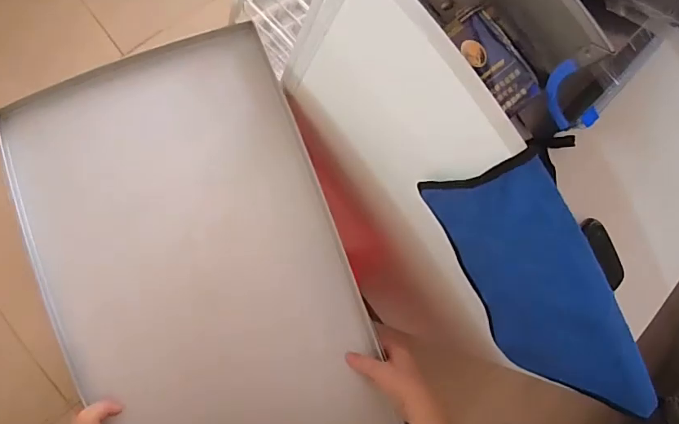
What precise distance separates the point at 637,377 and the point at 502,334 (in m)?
0.176

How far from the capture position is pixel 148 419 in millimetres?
515

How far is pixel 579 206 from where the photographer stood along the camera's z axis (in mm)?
438

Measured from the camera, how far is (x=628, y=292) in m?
0.454

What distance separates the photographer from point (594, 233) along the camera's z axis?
0.433m

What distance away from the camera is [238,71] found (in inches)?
23.87

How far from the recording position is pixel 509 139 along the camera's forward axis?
0.338 metres

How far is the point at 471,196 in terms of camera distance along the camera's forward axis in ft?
1.328

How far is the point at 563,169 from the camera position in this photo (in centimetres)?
43.5

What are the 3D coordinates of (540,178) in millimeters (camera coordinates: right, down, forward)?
(144, -27, 338)

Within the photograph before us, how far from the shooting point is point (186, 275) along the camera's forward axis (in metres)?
0.564

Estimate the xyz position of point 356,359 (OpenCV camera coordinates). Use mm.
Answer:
(23, 181, 599)

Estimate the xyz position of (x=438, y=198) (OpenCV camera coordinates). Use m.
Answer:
(0.092, -0.014, 0.458)
